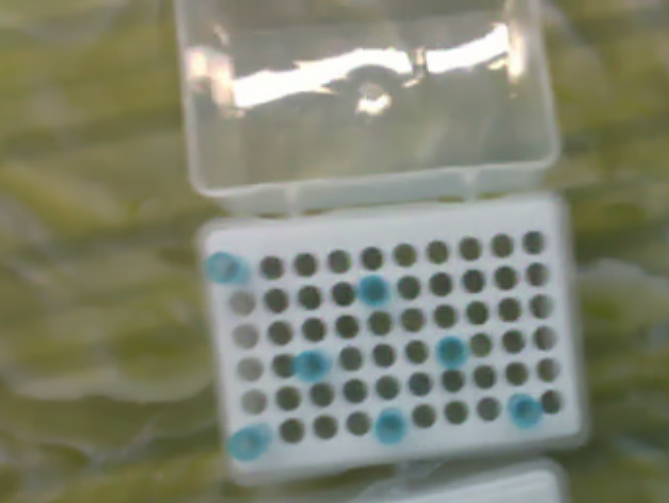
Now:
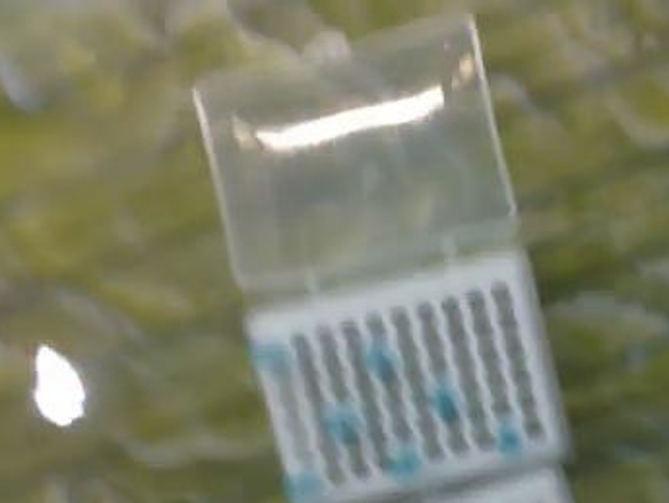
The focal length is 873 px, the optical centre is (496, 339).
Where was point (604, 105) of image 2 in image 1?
[654, 41]
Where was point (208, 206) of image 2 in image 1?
[159, 92]
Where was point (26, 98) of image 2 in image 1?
out of view
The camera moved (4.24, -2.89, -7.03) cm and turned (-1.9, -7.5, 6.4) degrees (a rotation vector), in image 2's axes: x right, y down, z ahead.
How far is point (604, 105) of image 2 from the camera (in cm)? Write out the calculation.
In image 1: (654, 41)
Lens distortion: small
Without the rotation = (654, 41) rotated by (1.9, 7.5, -6.4) degrees = (740, -25)
Shift in x = 740 - 604 = 136 px
Pixels from centre = 740 - 496 = 244 px
Depth = (focal length × move right - pixels from centre × move ahead) / shift = (873 × 4.24 - 244 × (-7.03)) / 136 = (3701.52 - (-1715.32)) / 136 = 5416.84 / 136 = 39.8 cm
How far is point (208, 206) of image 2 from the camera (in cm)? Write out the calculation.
In image 1: (159, 92)
Lens distortion: small
Without the rotation = (159, 92) rotated by (1.9, 7.5, -6.4) degrees = (256, 103)
Shift in y = 103 - 206 = -103 px
Pixels from centre = 103 - 339 = -236 px
Depth = (focal length × move down - pixels from centre × move ahead) / shift = (873 × (-2.89) - (-236) × (-7.03)) / (-103) = (-2522.97 - 1659.08) / (-103) = -4182.05 / (-103) = 40.6 cm
